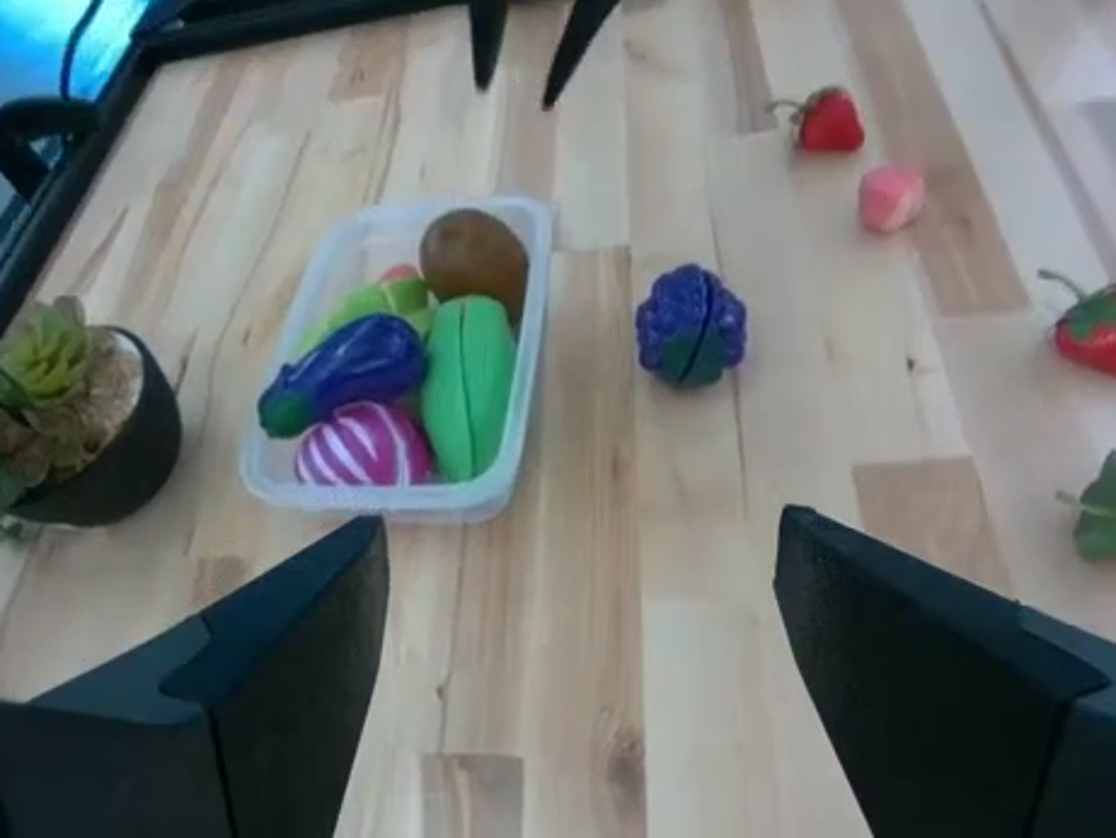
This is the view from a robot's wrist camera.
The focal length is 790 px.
[request] Can you measure the brown kiwi-like toy fruit at 473,248 to the purple eggplant at 364,366? Measure in millimetres.
[reply] distance from the brown kiwi-like toy fruit at 473,248 to the purple eggplant at 364,366 is roughly 80 millimetres
[request] Do you know how wide the purple eggplant at 364,366 is? Measure in millimetres.
[reply] A grasp on the purple eggplant at 364,366 requires a jaw opening of about 30 millimetres.
[request] i need the depth for the purple eggplant at 364,366
Measure in millimetres.
[reply] In camera coordinates, the purple eggplant at 364,366 has a depth of 329 millimetres.
[request] distance camera the brown kiwi-like toy fruit
Measure in millimetres.
[reply] Along the camera's viewing axis, the brown kiwi-like toy fruit is 363 millimetres out.
